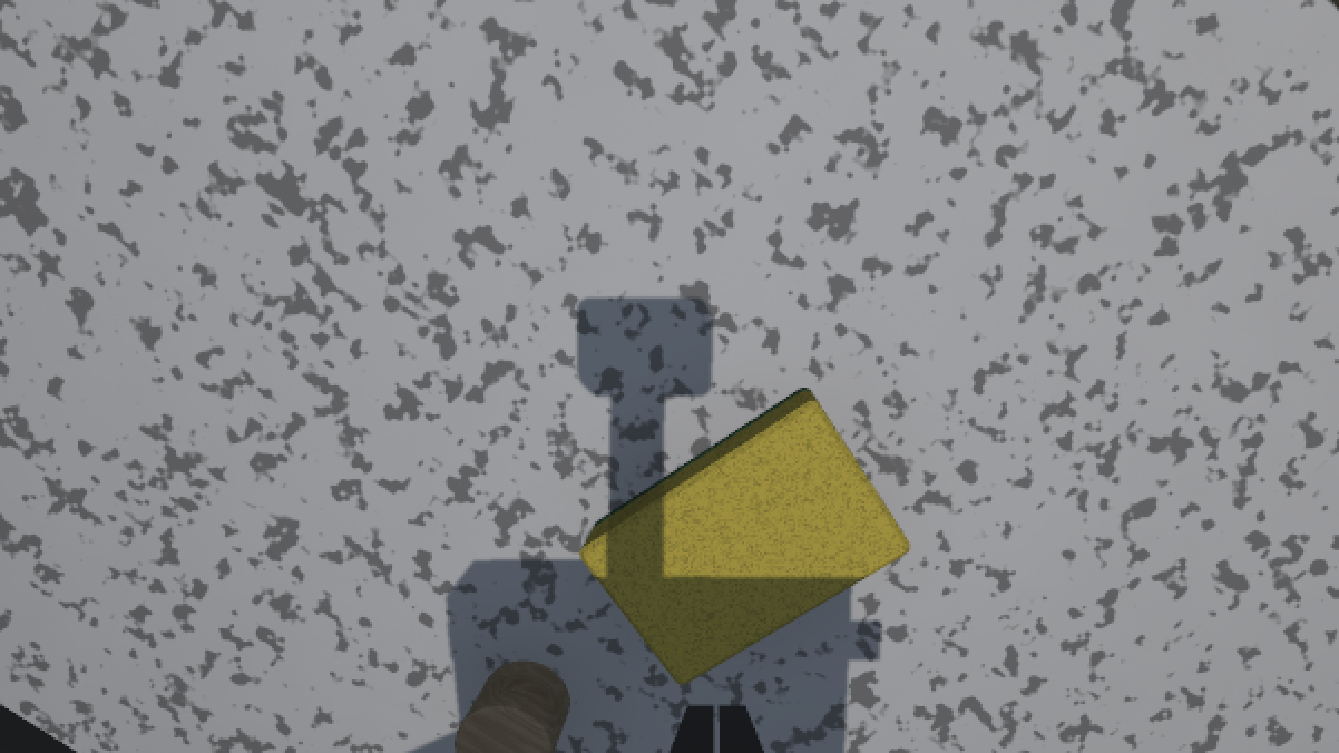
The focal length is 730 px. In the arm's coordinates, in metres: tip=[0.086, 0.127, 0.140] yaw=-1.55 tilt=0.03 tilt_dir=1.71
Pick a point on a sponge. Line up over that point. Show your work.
Sponge: at (743, 538)
Where the gripper would land: (723, 523)
Gap right in the image ~ 0.007 m
Gap up in the image ~ -0.005 m
Image right, in the arm's axes = (cos(yaw), sin(yaw)) = (cos(-1.55), sin(-1.55)) = (0.021, -1.000)
Image up, in the arm's axes = (-sin(yaw), cos(yaw)) = (1.000, 0.021)
Move = gap right * image right + gap up * image up = 0.007 * (0.021, -1.000) + (-0.005) * (1.000, 0.021) = (-0.005, -0.007) m
New position = tip + move = (0.086, 0.127) + (-0.005, -0.007) = (0.081, 0.120) m
Length of the move = sqrt((-0.005)**2 + (-0.007)**2) = 0.009 m
Lined up before the move (within 0.02 m)? 0.009 < 0.02, so yes
